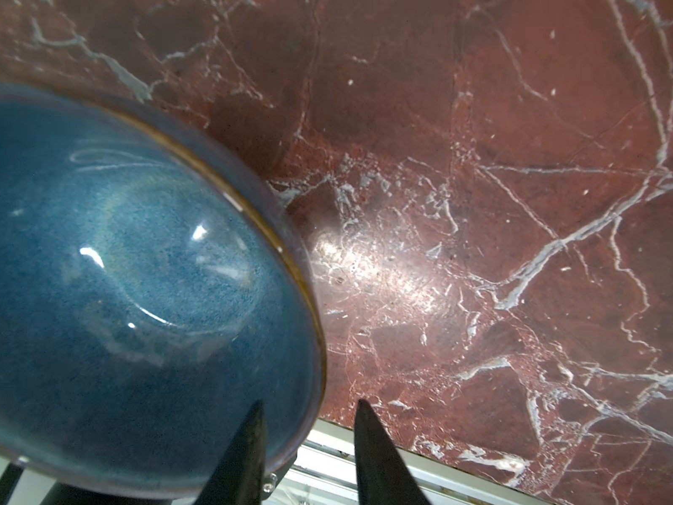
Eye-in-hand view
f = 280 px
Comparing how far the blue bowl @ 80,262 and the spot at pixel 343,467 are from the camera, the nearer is the blue bowl @ 80,262.
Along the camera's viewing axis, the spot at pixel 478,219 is 13.8 centimeters out.
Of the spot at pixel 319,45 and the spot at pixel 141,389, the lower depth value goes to the spot at pixel 319,45.
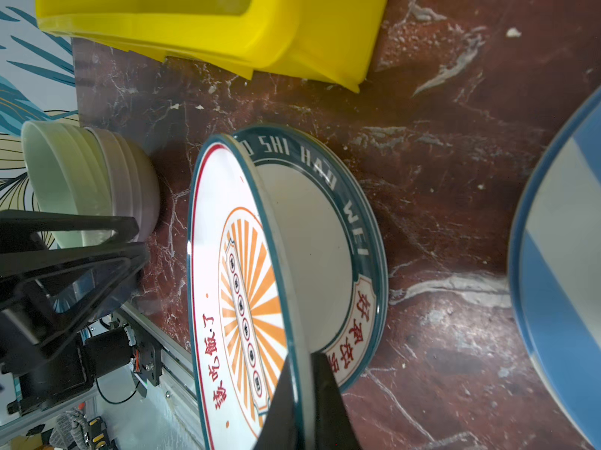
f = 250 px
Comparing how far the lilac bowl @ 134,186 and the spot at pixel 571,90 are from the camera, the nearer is the spot at pixel 571,90.
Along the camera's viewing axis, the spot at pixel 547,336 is 11.2 centimeters out.
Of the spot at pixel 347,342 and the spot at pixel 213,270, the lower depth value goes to the spot at pixel 347,342.
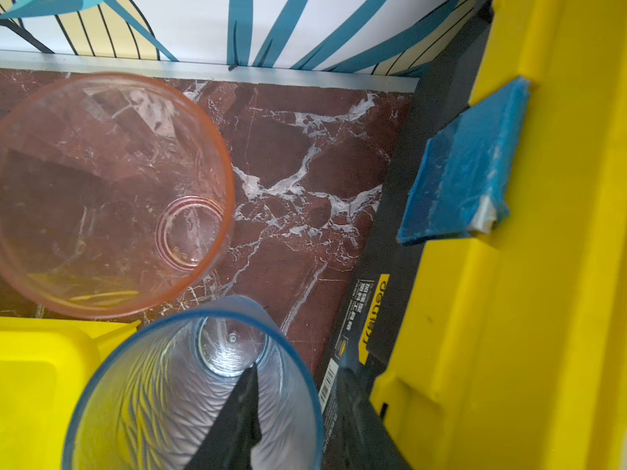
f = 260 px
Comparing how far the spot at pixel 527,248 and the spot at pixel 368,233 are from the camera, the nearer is the spot at pixel 527,248.
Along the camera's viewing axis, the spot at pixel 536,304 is 8.4 centimeters out.
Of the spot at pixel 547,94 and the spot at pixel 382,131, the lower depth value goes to the spot at pixel 547,94.
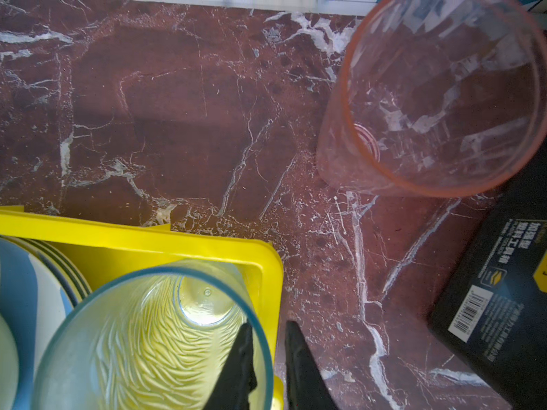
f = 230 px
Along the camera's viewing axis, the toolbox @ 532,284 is 16.1 centimeters out.
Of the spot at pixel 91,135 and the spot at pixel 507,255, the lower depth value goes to the spot at pixel 507,255.
